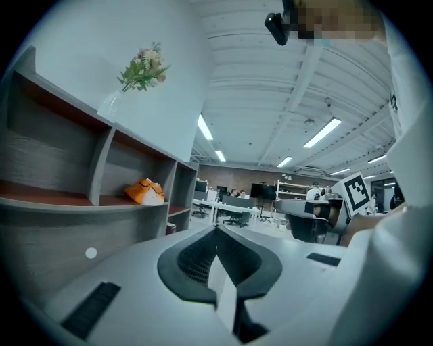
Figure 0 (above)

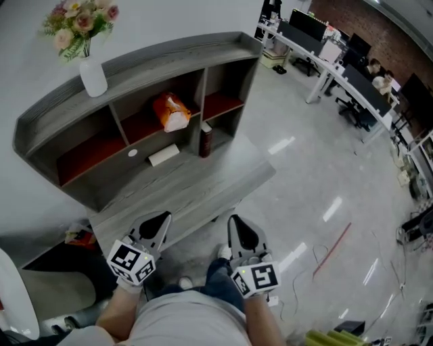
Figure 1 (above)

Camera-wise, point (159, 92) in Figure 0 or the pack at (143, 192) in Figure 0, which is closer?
That's the pack at (143, 192) in Figure 0.
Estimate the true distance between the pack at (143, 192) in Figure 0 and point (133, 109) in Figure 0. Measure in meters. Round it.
It comes to 0.4 metres.
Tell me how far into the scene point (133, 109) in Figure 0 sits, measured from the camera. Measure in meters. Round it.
Point (133, 109) in Figure 0 sits about 0.3 metres away.
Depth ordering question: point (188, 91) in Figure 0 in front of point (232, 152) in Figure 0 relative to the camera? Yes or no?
Yes
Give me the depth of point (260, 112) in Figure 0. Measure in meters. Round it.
Looks like 2.0 metres.
